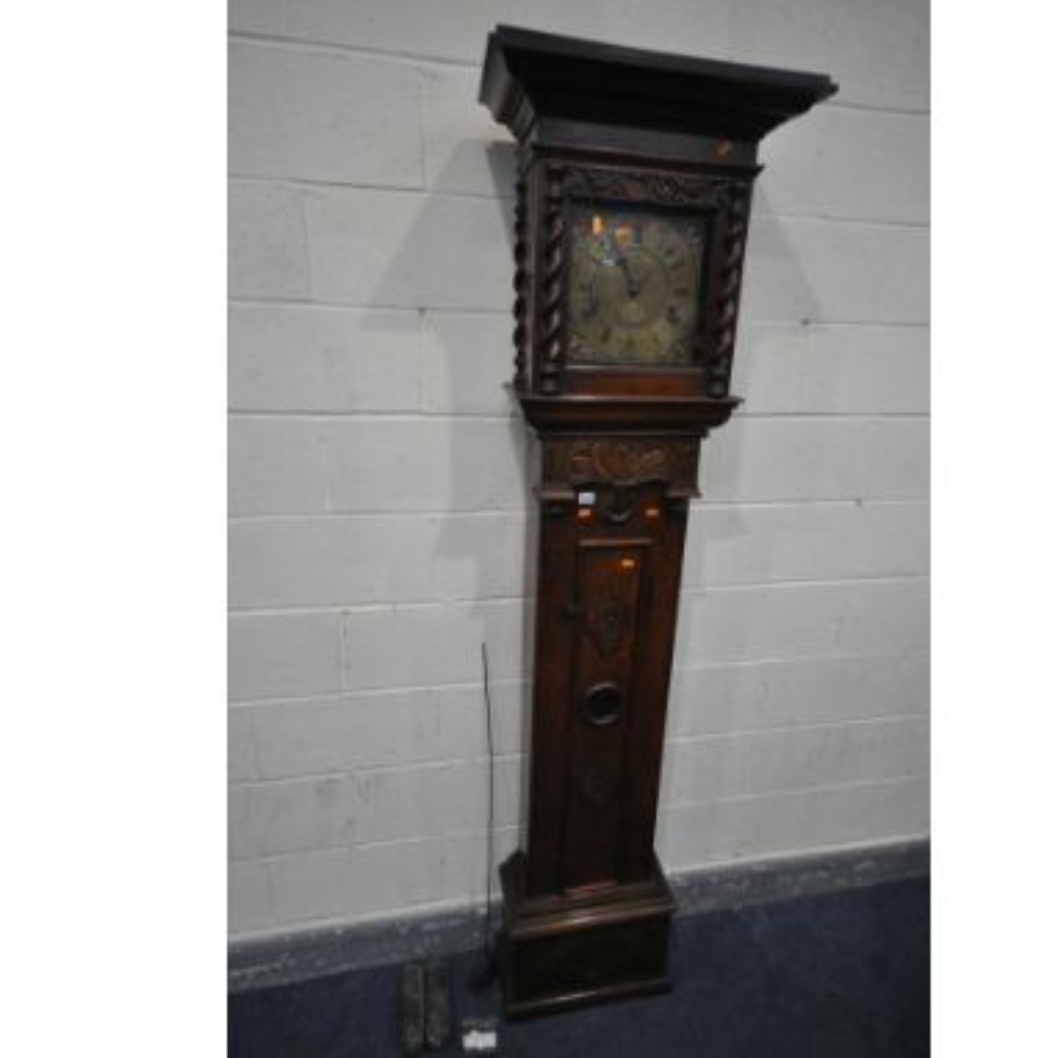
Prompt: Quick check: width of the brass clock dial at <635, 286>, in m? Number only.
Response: 0.28

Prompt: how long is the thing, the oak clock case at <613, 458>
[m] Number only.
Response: 1.82

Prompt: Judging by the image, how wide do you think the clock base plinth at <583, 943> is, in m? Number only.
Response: 0.41

